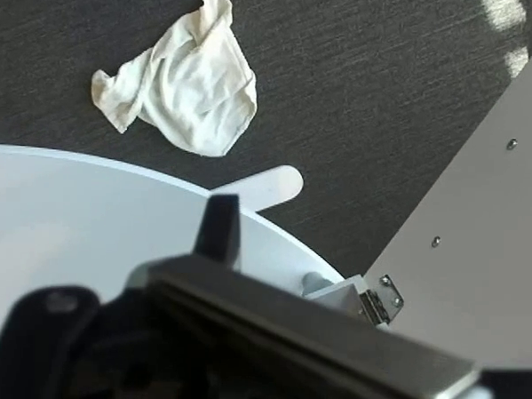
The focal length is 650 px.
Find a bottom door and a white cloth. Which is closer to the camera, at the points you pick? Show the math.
Bottom door: at (521, 222), depth ≈ 46.9 cm
White cloth: at (198, 83), depth ≈ 133.6 cm
Comparison: 46.9 < 133.6
Answer: bottom door
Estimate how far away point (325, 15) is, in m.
1.359
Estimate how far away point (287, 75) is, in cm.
138.6
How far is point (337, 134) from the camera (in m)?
1.455
